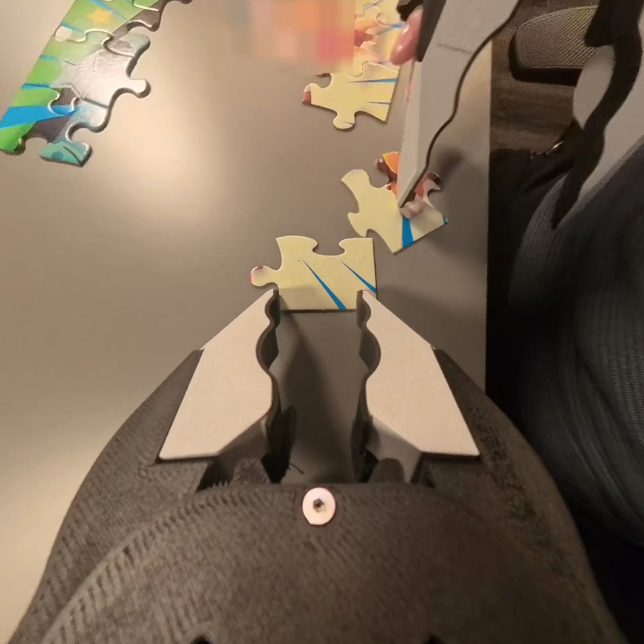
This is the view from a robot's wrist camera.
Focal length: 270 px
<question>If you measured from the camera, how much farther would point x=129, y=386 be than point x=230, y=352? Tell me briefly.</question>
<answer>That's about 1.9 in.</answer>
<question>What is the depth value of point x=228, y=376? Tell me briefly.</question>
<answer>Approximately 3.3 in.</answer>
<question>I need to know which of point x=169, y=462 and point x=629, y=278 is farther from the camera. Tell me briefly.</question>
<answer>Point x=629, y=278 is more distant.</answer>
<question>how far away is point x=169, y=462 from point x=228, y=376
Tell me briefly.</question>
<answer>Somewhere around 1.1 in.</answer>
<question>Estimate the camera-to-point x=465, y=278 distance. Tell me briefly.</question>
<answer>6.4 in from the camera.</answer>
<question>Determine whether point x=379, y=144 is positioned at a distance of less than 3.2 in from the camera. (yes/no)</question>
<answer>No</answer>
